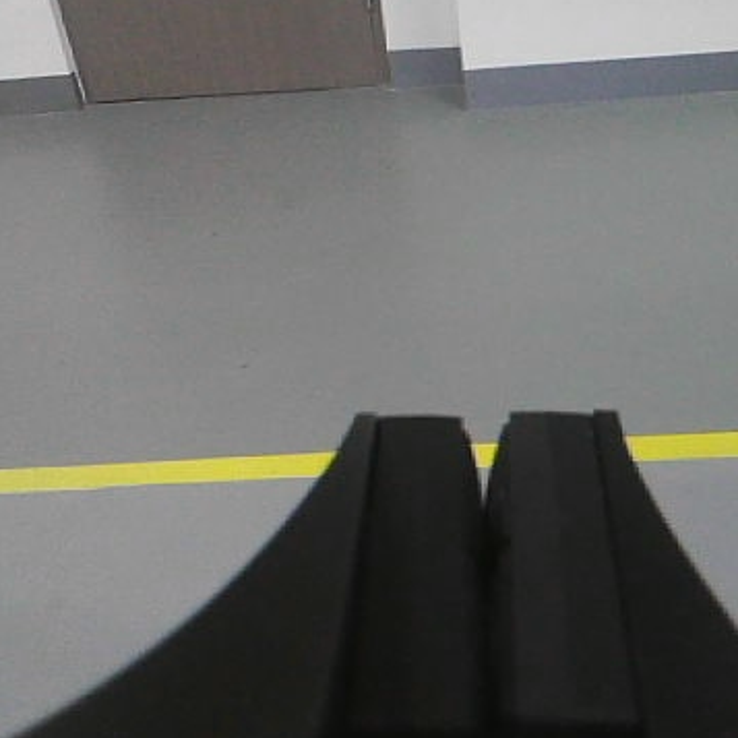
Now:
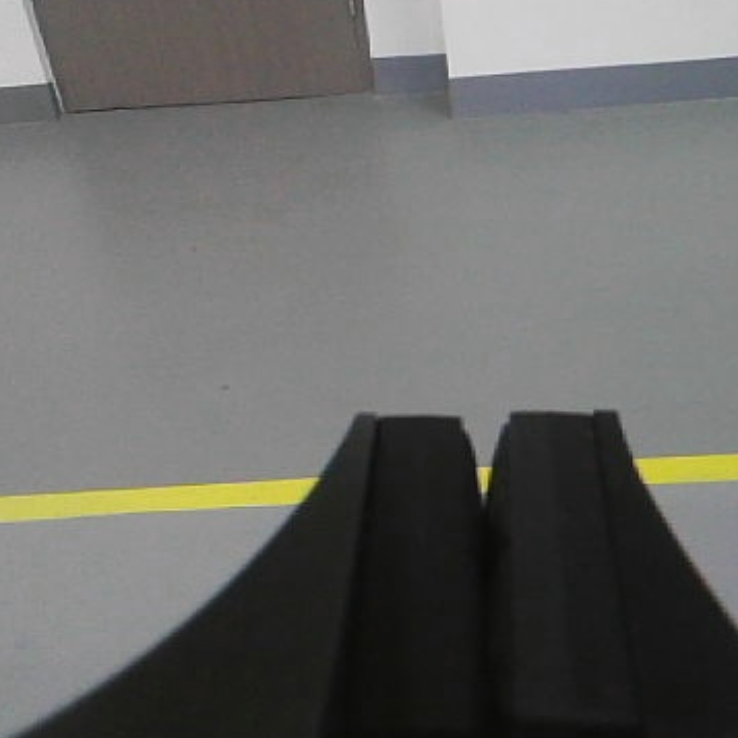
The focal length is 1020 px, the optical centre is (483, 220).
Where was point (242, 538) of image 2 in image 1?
[258, 511]
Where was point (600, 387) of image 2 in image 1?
[608, 368]
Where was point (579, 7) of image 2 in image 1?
[592, 1]
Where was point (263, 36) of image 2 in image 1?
[281, 29]
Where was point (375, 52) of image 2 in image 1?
[391, 45]
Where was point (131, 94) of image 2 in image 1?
[151, 85]
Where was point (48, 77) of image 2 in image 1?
[71, 68]
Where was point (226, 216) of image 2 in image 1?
[245, 203]
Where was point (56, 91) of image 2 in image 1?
[79, 82]
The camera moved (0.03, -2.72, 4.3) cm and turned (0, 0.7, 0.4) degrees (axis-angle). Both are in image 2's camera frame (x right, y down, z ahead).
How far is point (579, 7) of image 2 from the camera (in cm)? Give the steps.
In image 1: (592, 1)
Lens distortion: small
Corrected for the turn = (592, 1) rotated by (0, -0.7, -0.4) degrees = (578, 1)
Disparity in y = 1 - 7 = -6 px, too small to triangulate
Depth ≈ 253.5 cm
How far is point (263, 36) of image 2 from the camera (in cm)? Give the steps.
In image 1: (281, 29)
Lens distortion: small
Corrected for the turn = (281, 29) rotated by (0, -0.7, -0.4) degrees = (267, 30)
Disparity in y = 30 - 36 = -6 px, too small to triangulate
Depth ≈ 283.4 cm
